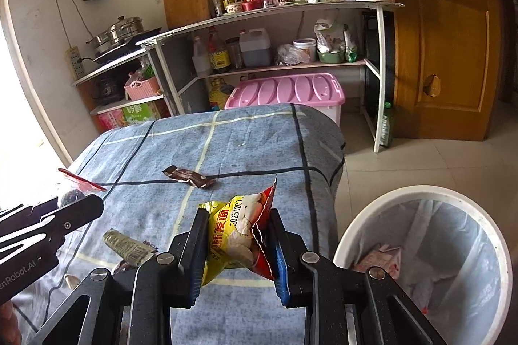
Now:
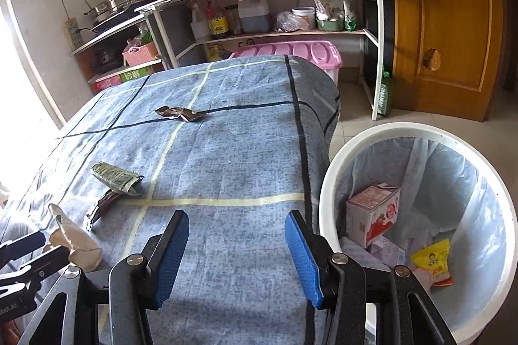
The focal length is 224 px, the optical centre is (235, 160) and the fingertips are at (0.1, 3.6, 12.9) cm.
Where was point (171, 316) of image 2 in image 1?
out of view
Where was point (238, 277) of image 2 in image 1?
out of view
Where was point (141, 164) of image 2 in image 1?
[153, 233]
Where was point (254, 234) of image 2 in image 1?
[269, 315]
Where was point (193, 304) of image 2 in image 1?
out of view
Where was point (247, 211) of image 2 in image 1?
[261, 292]
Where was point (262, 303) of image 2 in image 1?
out of view
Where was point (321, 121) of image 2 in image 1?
[328, 175]
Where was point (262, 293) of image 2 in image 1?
out of view
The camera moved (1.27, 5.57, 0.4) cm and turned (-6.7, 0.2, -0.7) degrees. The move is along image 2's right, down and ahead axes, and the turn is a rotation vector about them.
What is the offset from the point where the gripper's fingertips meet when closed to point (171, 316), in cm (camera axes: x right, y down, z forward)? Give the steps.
Match in image 1: out of view, so can't triangulate
Estimated depth ≈ 12.9 cm
Right of the camera ≈ -4.6 cm
Down from the camera ≈ 11.4 cm
Offset = (right, down, depth) − fingertips = (-4.6, 11.4, 12.9) − (0.1, 3.6, 12.9) = (-4.7, 7.8, 0.0) cm
Between the fingers? no
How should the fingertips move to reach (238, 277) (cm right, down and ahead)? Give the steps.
Match in image 1: out of view, so can't triangulate
Estimated depth ≈ 14.4 cm
Right of the camera ≈ 0.2 cm
Down from the camera ≈ 8.3 cm
Offset = (right, down, depth) − fingertips = (0.2, 8.3, 14.4) − (0.1, 3.6, 12.9) = (0.1, 4.7, 1.5) cm
Between the fingers? no
